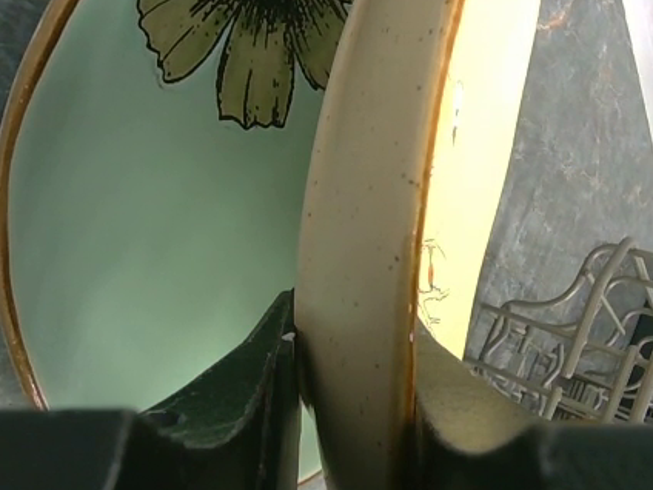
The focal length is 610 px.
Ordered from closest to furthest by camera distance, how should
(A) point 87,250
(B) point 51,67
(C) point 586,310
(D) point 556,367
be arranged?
(B) point 51,67, (A) point 87,250, (C) point 586,310, (D) point 556,367

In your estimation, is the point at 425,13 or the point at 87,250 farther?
the point at 87,250

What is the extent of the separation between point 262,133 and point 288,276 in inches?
1.93

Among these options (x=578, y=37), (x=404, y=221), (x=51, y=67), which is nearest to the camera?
(x=404, y=221)

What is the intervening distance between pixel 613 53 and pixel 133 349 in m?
0.39

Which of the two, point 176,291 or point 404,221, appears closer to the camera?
point 404,221

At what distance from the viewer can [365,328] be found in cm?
9.5

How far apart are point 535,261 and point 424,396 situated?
327mm

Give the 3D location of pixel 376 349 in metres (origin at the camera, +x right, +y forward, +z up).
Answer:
(0.008, 0.094, -0.016)

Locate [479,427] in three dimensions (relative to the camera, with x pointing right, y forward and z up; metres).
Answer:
(0.018, 0.069, -0.021)

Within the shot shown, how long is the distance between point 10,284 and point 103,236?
1.09 inches

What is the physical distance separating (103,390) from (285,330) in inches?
2.41

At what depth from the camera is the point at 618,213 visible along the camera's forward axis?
512 mm

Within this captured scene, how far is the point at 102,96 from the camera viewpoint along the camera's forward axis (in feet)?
0.43

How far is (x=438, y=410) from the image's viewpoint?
7.8 centimetres

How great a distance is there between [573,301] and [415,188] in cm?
43.3

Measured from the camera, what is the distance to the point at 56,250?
0.13 metres

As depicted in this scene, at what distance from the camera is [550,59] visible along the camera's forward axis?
33.1 cm

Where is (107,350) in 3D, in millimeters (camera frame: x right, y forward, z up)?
(-53, 149, -26)

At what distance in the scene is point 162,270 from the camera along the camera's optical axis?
160 millimetres

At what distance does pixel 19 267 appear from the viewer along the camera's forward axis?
0.394 feet

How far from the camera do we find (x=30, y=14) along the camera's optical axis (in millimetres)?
130

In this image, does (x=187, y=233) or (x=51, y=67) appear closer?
(x=51, y=67)
